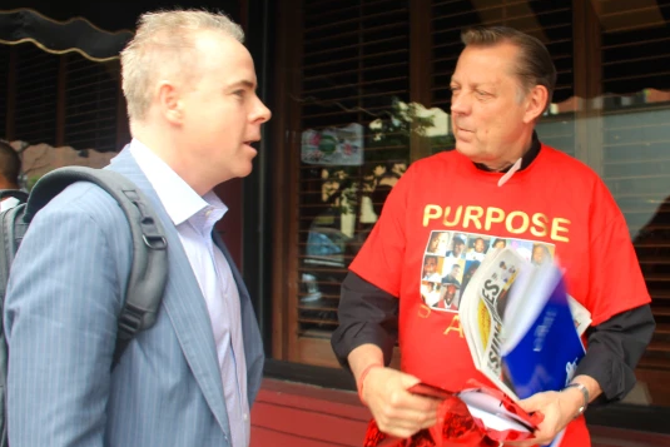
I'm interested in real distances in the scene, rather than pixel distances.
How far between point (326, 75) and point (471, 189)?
8.07 feet

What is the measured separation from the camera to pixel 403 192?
1904 mm

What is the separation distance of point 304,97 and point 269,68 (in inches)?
10.0

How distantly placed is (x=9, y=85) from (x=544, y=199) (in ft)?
19.2

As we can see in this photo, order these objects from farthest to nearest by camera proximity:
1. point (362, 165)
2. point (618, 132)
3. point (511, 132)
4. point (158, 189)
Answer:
point (362, 165) → point (618, 132) → point (511, 132) → point (158, 189)

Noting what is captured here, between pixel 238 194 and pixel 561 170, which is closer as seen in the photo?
pixel 561 170

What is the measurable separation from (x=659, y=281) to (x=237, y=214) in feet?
7.48

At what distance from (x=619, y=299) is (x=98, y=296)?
3.72 ft

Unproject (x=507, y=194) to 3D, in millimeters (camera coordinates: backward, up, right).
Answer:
(-1745, 72, 434)

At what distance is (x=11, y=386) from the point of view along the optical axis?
1189mm

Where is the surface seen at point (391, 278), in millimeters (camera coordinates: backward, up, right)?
(-1836, -144, 148)

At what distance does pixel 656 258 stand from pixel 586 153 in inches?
23.1

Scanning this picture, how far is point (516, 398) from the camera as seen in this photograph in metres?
1.34

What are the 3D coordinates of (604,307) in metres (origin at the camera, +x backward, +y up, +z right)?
(-1.63, -0.20, 0.64)

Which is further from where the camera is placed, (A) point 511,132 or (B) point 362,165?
(B) point 362,165

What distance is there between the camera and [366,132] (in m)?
4.01

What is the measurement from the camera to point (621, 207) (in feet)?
10.6

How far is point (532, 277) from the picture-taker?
1.34 m

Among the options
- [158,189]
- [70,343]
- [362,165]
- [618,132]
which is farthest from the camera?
[362,165]

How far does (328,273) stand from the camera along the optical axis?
4060 mm

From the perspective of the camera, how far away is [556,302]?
1.40 meters

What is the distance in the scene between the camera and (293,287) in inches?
162
